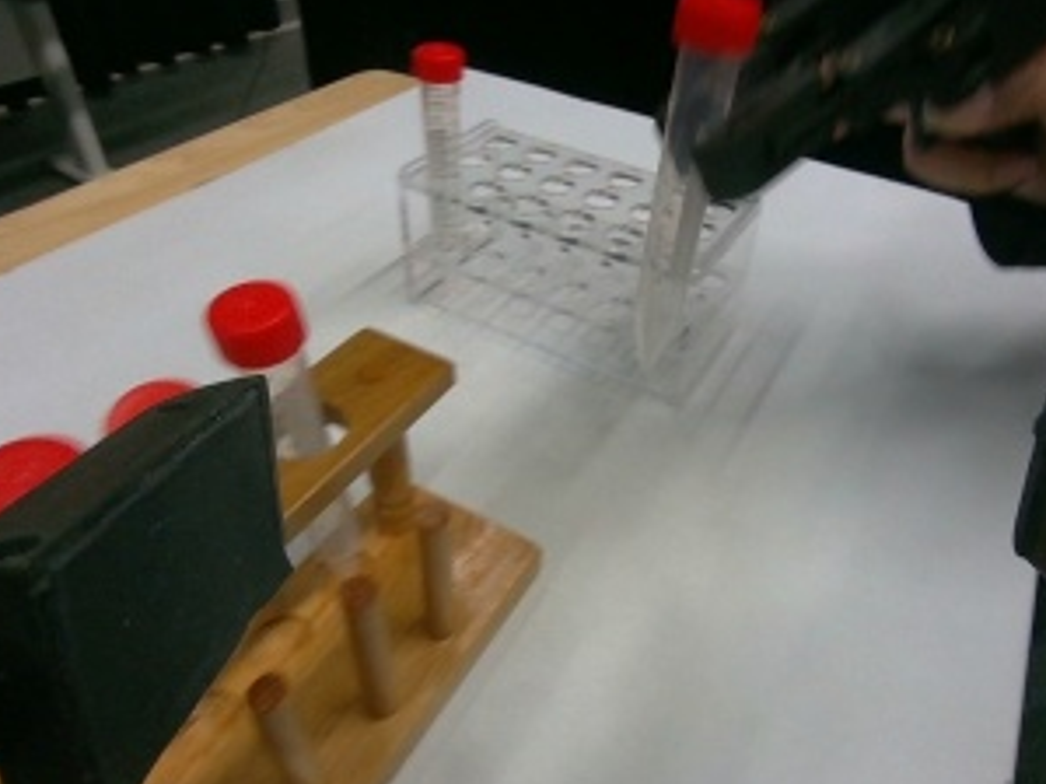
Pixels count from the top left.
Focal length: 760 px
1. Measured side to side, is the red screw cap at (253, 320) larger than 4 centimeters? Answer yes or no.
No.
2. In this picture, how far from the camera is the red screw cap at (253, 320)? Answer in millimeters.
I'd estimate 170 millimeters.
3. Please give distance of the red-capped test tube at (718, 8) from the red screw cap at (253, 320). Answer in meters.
Around 0.134 meters.
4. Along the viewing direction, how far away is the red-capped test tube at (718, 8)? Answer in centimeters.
I'd estimate 18.6 centimeters.
